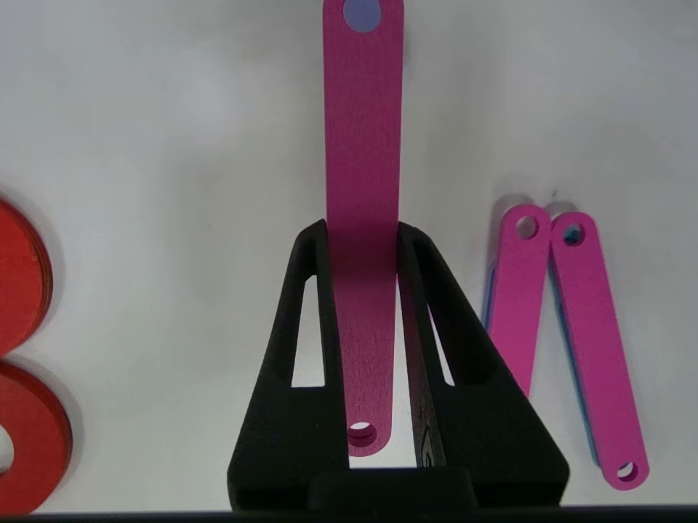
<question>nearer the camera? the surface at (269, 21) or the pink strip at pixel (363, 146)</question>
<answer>The pink strip at pixel (363, 146).</answer>
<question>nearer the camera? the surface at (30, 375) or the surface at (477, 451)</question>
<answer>The surface at (477, 451).</answer>
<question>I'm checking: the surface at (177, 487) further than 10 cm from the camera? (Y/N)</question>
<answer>Y.</answer>
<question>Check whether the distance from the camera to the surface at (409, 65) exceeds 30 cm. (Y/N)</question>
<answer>N.</answer>
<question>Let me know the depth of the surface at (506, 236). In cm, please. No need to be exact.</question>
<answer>Roughly 19 cm.</answer>
